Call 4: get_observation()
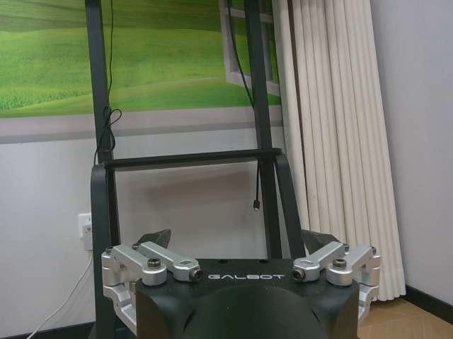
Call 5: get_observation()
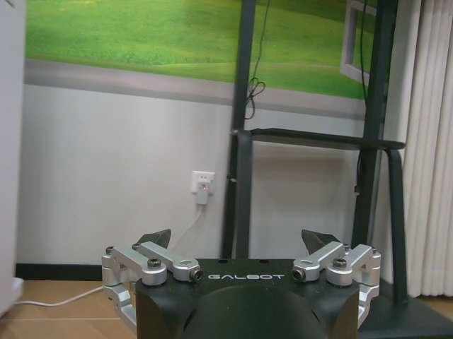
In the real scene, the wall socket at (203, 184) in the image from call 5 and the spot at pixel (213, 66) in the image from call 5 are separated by 43.2 cm, point to point.
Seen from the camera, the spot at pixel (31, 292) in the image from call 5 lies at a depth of 90.6 cm.
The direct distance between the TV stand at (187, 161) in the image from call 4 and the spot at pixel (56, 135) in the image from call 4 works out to 51.4 cm.
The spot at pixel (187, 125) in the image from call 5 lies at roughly 101.5 cm from the camera.
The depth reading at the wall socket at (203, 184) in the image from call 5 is 101.6 cm.
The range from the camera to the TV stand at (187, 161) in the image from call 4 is 72.6 cm.
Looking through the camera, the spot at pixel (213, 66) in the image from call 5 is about 101.4 cm away.
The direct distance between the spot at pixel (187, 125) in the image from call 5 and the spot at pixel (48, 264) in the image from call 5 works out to 70.2 cm.
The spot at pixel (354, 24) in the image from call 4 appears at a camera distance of 99.1 cm.
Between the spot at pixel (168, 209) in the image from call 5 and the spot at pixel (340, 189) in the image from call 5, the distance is 69.1 cm.
